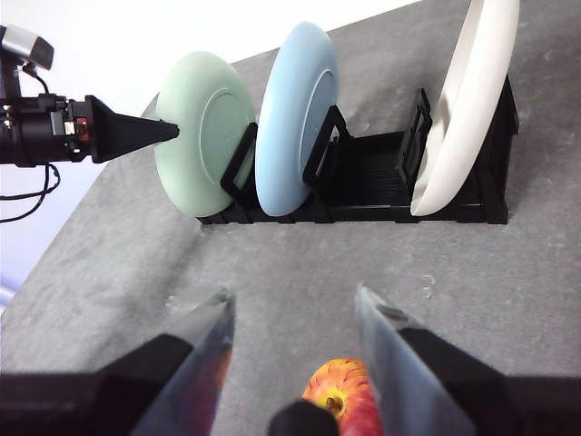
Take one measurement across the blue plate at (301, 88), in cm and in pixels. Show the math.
Physical span ≈ 18.0 cm
Edges: (266, 212), (320, 29)
Span in the image = sqrt((320 - 266)^2 + (212 - 29)^2) = 191 px
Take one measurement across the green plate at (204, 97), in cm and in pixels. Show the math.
Physical span ≈ 18.2 cm
Edges: (178, 208), (219, 58)
Span in the image = sqrt((219 - 178)^2 + (208 - 58)^2) = 156 px
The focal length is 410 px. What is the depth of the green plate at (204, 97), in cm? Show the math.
Depth = focal length * physical span / span in the image = 410 * 18.2 / 156 = 47.8 cm
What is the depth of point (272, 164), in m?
0.356
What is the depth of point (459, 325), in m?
0.329
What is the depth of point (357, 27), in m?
0.684
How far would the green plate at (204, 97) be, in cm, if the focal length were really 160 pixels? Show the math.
Depth = focal length * physical span / span in the image = 160 * 18.2 / 156 = 18.7 cm
